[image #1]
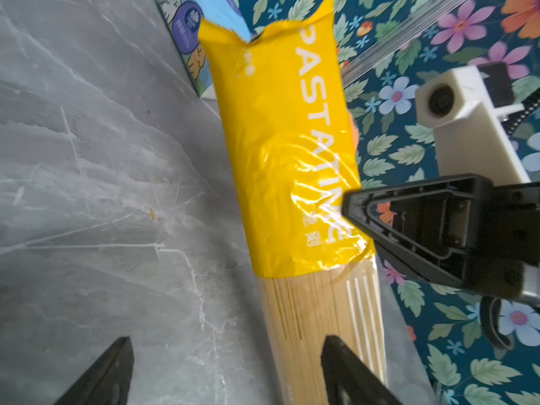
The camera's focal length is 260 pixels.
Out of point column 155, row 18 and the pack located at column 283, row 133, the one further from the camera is point column 155, row 18.
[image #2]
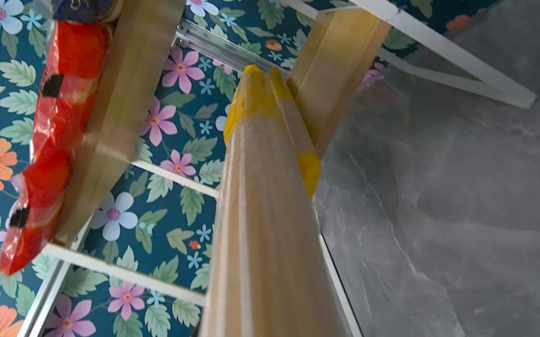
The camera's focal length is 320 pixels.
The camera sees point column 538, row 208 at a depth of 25.6 cm.
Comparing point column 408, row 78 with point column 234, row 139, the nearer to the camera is point column 234, row 139.
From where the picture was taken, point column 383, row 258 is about 39.6 cm away.
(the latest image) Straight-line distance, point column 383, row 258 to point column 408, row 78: 24.3 cm.
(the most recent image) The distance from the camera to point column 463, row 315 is 28.4 cm.
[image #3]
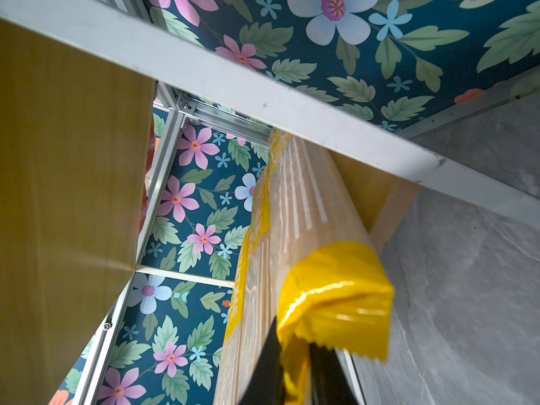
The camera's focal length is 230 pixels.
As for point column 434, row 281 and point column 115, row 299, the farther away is point column 115, row 299.
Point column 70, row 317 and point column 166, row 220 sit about 33.0 cm from each other.
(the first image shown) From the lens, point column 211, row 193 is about 25.3 cm away.
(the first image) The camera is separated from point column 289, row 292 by 17.0 cm.
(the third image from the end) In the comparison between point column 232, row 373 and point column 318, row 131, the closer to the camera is point column 318, row 131.
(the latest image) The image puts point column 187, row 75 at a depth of 6.3 cm.
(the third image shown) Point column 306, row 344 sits 6.7 cm from the camera.
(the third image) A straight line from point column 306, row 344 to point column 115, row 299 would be 31.9 cm long.
